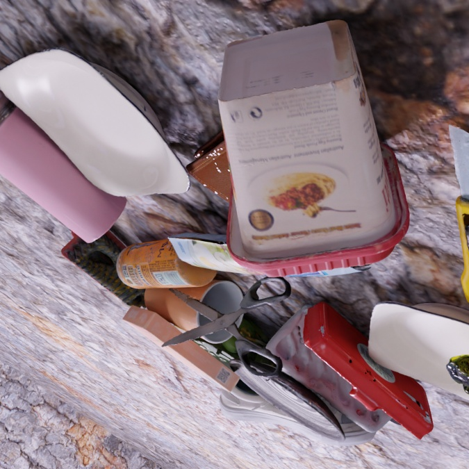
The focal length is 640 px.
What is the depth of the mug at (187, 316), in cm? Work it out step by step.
Edge pixels: (144, 298), (243, 298)
Actual span: about 12.7 cm
Span in pixels = 243 - 144 = 99 px
Distance from the camera = focal length * actual span / span in pixels = 640 * 12.7 / 99 = 82.1 cm
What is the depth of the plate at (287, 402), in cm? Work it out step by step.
Edge pixels: (240, 365), (344, 434)
Actual span: about 16.2 cm
Span in pixels = sqrt((344 - 240)^2 + (434 - 365)^2) = 125 px
Distance from the camera = focal length * actual span / span in pixels = 640 * 16.2 / 125 = 82.9 cm
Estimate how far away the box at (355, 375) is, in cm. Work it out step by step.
Edge pixels: (288, 320), (422, 437)
Actual span: about 20.8 cm
Span in pixels = sqrt((422 - 288)^2 + (437 - 320)^2) = 178 px
Distance from the camera = focal length * actual span / span in pixels = 640 * 20.8 / 178 = 74.8 cm
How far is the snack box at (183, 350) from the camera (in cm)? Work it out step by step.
Edge pixels: (129, 307), (234, 387)
Actual span: about 17.5 cm
Span in pixels = sqrt((234 - 129)^2 + (387 - 307)^2) = 132 px
Distance from the camera = focal length * actual span / span in pixels = 640 * 17.5 / 132 = 84.8 cm
